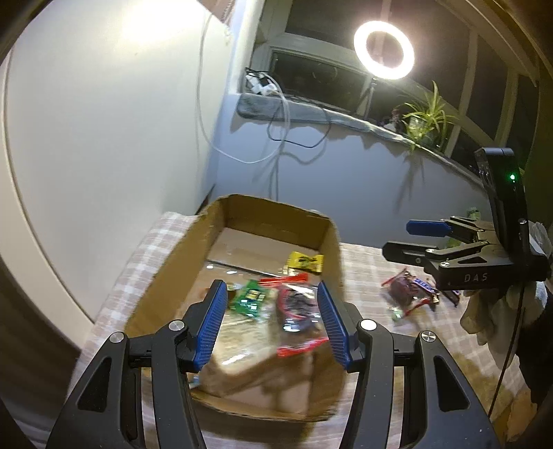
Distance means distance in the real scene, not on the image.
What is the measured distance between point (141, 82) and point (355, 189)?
71.0cm

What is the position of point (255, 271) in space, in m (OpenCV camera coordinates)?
(-0.022, 0.054, 0.270)

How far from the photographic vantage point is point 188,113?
35.3 cm

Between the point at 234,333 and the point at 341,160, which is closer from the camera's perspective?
the point at 234,333

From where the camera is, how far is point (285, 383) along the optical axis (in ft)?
0.532

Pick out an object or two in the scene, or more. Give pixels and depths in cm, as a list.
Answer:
- yellow packet [306,262]: 28.8 cm
- box [172,262]: 19.3 cm

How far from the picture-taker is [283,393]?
0.153 meters

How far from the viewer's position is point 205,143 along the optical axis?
511 millimetres

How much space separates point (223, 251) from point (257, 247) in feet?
0.168

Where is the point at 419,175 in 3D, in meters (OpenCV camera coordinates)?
(0.568, -0.207, 0.663)

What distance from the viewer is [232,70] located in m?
0.507

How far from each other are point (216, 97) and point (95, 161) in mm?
440

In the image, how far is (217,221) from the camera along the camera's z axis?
0.299 metres

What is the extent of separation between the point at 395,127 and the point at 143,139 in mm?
1407

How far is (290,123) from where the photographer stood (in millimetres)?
599

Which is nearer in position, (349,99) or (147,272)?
(147,272)

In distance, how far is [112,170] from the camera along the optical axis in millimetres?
187

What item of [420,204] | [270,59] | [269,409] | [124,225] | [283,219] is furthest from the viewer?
[270,59]
